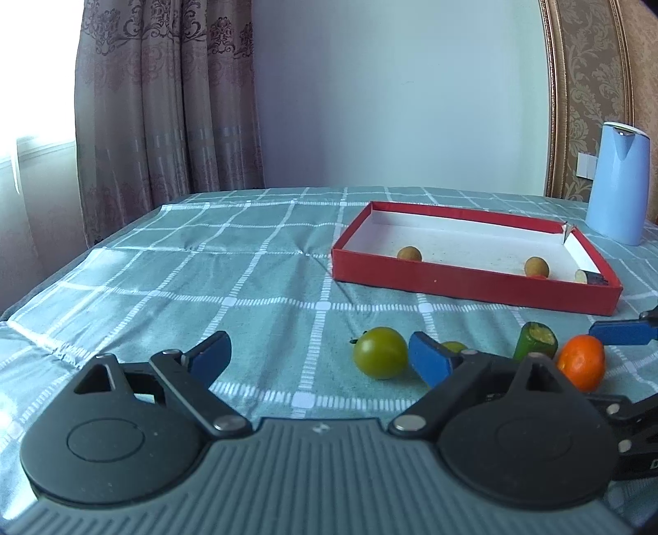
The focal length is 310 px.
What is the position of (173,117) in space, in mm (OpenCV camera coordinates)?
(-467, -454, 819)

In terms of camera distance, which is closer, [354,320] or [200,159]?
[354,320]

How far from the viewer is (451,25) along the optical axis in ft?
2.751

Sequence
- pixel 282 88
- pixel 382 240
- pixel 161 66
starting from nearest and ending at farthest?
1. pixel 382 240
2. pixel 161 66
3. pixel 282 88

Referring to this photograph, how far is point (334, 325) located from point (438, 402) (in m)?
0.180

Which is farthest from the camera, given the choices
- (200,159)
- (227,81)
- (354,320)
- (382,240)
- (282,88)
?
(282,88)

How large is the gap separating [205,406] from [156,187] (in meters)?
0.949

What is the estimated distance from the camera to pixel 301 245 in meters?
0.387

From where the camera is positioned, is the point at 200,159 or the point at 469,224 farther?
the point at 200,159

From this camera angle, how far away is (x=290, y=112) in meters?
1.227

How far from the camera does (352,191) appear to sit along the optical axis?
657 mm

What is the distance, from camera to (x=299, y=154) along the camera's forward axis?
1298 mm

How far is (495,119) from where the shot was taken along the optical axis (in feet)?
3.082

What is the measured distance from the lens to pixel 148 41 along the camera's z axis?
2.086ft

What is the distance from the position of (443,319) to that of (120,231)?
0.561 metres

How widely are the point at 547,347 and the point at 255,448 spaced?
20.1 cm

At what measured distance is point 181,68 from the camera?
0.842 meters

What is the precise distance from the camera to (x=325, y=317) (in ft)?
0.840

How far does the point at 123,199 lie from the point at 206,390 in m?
0.954

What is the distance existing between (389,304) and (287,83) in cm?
122.8

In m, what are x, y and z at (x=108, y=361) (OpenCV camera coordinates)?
(-0.070, 0.033, 0.080)

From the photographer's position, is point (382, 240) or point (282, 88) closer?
point (382, 240)

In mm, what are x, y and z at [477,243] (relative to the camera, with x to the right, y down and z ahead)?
(210, -22, 373)
